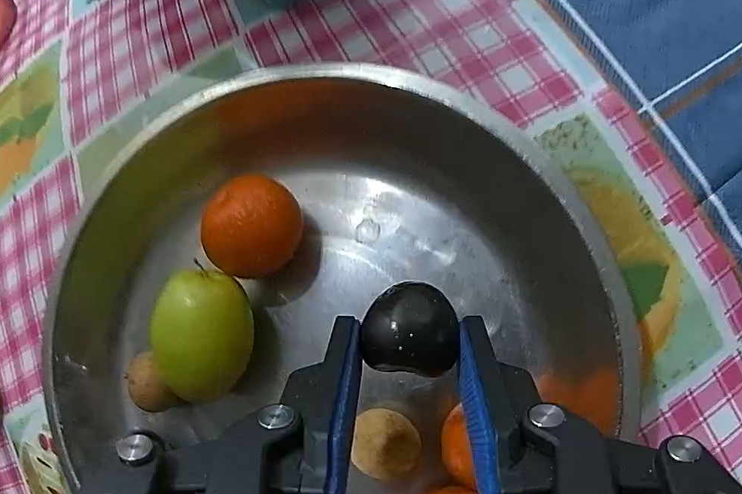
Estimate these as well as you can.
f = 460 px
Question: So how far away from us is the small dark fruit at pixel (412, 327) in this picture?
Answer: 11.1 centimeters, roughly.

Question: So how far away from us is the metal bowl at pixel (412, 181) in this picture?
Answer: 18.1 centimeters, roughly.

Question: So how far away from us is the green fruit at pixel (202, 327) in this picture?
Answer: 14.3 centimeters, roughly.

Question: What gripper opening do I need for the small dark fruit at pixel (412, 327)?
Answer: It's about 2.5 centimeters across.

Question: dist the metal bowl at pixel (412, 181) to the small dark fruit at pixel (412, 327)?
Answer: Straight line: 8.1 centimeters.

